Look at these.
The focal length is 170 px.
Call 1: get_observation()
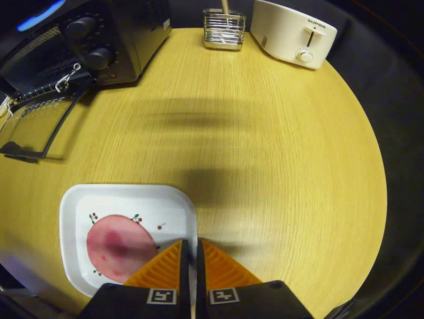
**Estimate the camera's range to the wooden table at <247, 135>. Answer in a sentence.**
The wooden table at <247, 135> is at a depth of 21.5 cm.

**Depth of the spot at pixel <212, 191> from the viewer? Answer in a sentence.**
Along the camera's viewing axis, the spot at pixel <212, 191> is 18.7 cm out.

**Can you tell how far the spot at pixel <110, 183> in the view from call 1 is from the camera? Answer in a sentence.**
In camera coordinates, the spot at pixel <110, 183> in the view from call 1 has a depth of 18.8 cm.

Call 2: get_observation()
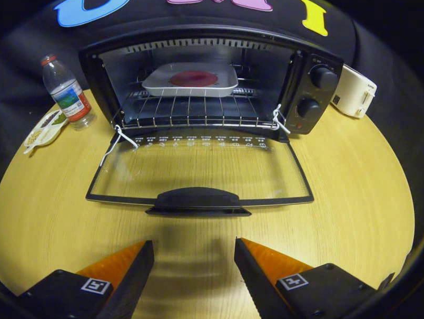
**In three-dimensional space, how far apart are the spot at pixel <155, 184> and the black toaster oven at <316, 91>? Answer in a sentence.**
A straight line from the spot at pixel <155, 184> to the black toaster oven at <316, 91> would be 26.2 cm long.

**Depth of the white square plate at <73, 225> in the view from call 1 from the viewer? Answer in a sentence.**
The white square plate at <73, 225> in the view from call 1 sits 14.2 cm from the camera.

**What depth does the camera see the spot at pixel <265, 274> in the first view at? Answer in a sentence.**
Looking through the camera, the spot at pixel <265, 274> in the first view is about 15.1 cm away.

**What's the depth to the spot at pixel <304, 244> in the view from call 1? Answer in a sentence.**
The camera's distance to the spot at pixel <304, 244> in the view from call 1 comes out to 16.4 cm.

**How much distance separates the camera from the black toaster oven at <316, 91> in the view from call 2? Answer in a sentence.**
The distance from the camera to the black toaster oven at <316, 91> in the view from call 2 is 18.0 cm.

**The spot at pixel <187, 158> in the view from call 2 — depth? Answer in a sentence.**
The camera's distance to the spot at pixel <187, 158> in the view from call 2 comes out to 22.7 cm.

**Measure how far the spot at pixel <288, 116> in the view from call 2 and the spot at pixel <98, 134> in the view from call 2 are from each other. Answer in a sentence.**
In the real scene, the spot at pixel <288, 116> in the view from call 2 and the spot at pixel <98, 134> in the view from call 2 are separated by 31.9 cm, point to point.

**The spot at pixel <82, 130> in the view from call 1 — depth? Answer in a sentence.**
The camera sees the spot at pixel <82, 130> in the view from call 1 at a depth of 21.1 cm.

